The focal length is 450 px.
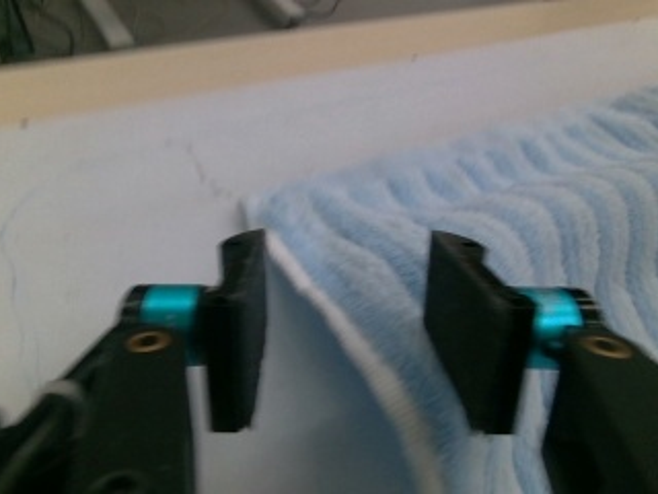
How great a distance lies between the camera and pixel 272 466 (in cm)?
11.5

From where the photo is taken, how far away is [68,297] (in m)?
0.134

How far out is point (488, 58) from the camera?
27.1 cm

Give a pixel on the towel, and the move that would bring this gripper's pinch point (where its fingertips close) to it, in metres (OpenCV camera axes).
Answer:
(527,217), offset (0.064, -0.018, 0.042)

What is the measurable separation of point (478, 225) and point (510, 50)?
7.19 inches

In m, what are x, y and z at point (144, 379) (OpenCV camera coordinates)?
(-0.026, 0.018, 0.061)

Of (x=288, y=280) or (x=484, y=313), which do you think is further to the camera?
(x=288, y=280)

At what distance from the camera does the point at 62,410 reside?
5.9cm

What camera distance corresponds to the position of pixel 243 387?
7.6cm

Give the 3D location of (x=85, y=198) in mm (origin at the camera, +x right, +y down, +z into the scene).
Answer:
(-89, -18, 158)

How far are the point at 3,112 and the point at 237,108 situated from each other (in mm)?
99

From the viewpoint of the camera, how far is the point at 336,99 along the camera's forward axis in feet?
0.723

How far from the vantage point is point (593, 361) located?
69 mm

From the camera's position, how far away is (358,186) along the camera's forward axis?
18.0cm

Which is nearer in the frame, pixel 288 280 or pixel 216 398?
pixel 216 398

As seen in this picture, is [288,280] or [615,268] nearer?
[288,280]

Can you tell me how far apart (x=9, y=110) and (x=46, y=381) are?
0.130 meters

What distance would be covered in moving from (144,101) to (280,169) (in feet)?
0.247
